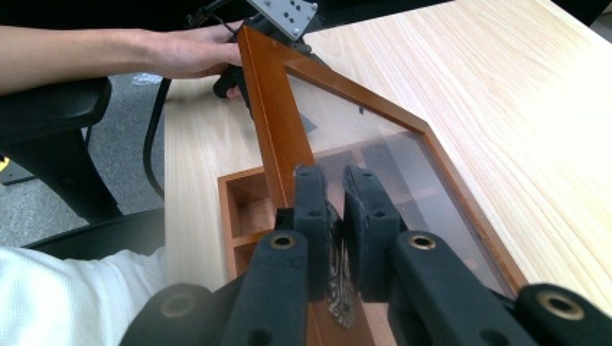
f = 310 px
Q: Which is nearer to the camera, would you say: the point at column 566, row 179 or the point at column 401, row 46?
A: point at column 566, row 179
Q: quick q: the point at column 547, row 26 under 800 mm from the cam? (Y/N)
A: Y
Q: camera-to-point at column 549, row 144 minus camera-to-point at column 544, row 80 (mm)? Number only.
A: -54
